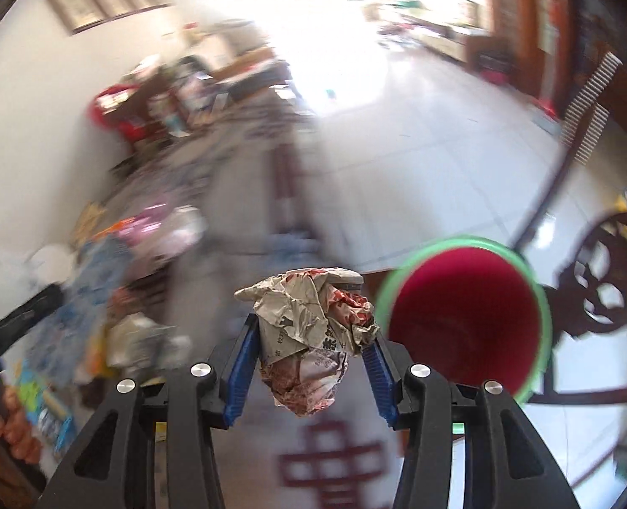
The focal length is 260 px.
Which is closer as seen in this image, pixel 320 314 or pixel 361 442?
pixel 320 314

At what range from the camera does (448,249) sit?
1.026 ft

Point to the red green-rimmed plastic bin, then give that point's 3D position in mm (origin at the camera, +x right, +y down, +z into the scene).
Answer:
[462, 315], at (289, 118, 434)

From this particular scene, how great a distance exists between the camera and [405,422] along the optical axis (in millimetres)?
62

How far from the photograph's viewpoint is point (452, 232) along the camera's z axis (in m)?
1.011

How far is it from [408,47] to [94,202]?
10.277 ft

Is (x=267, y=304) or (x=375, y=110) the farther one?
(x=375, y=110)

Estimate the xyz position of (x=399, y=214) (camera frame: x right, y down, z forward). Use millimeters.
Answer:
(392, -185, 1136)

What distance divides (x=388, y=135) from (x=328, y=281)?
156.8 centimetres

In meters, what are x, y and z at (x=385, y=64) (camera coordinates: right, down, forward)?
(0.705, -1.840, 1.941)

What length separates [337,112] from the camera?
5.565 feet

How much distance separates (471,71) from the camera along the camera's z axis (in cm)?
153.2

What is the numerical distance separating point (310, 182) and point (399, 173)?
3.472 ft

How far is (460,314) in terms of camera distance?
0.435m

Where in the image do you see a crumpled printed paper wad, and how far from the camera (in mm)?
[312,336], 97 mm

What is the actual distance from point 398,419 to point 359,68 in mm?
2735

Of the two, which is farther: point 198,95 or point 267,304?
point 198,95

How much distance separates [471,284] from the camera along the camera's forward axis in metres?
0.366

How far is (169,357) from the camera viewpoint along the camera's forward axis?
0.276 m
